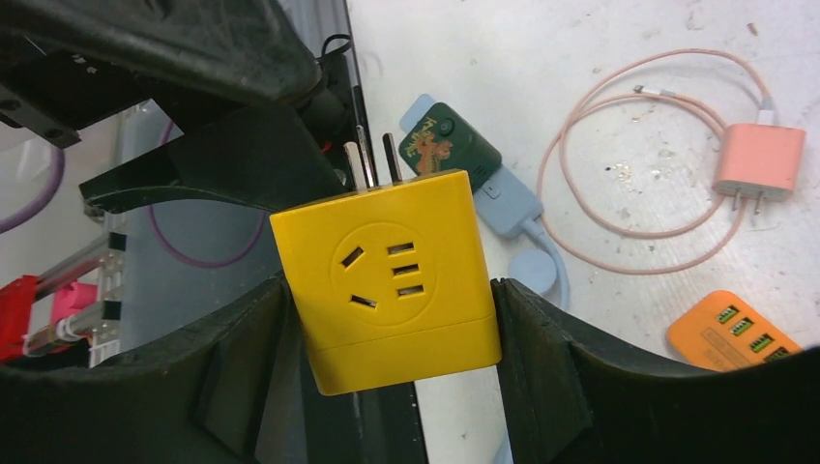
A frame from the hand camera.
fingertip plane to the orange USB charger at (734,333) - 3.3 cm.
the blue strip at (508,208) along-axis offset from the jaw tips - 15.9 cm.
forward end effector travel left to the green block at (450,145) - 17.9 cm.
the green block at (450,145) lateral offset from jaws - Right: 3.7 cm.
